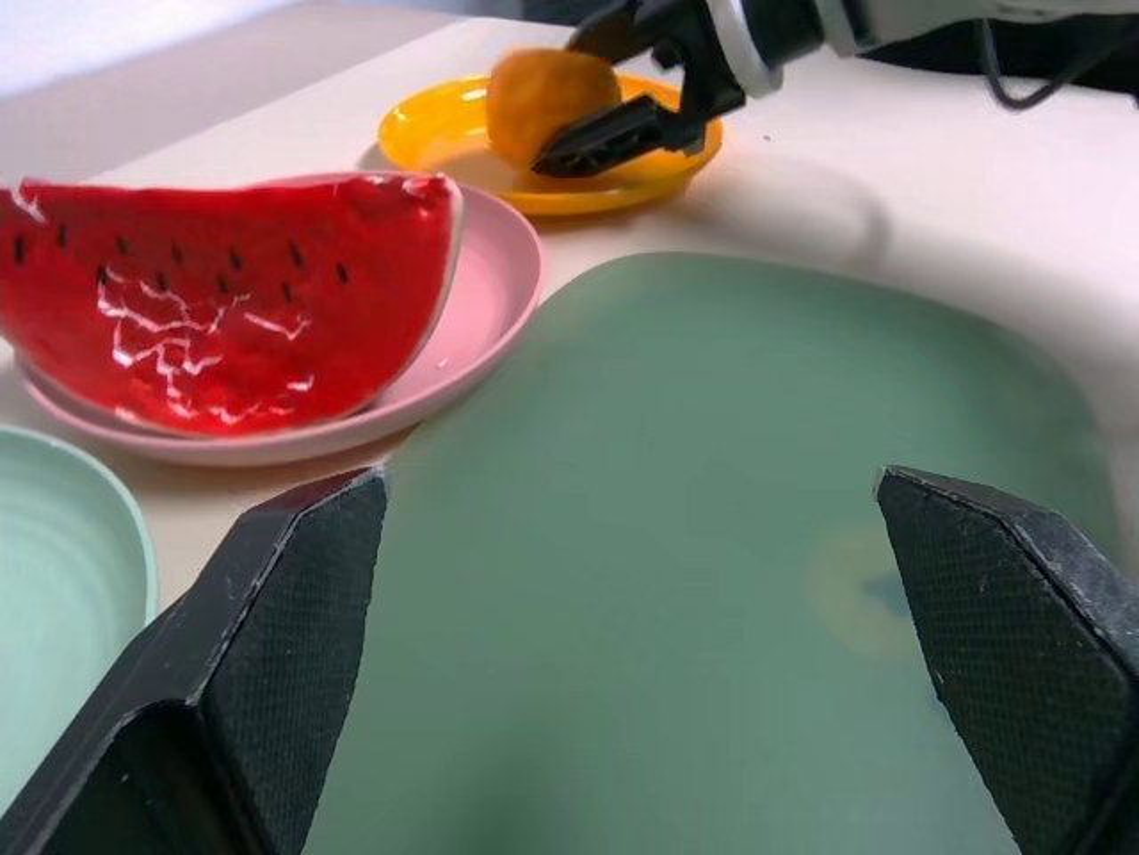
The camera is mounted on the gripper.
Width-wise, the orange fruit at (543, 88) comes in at 45 mm.
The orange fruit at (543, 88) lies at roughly 349 mm from the camera.
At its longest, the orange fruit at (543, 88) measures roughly 67 mm.
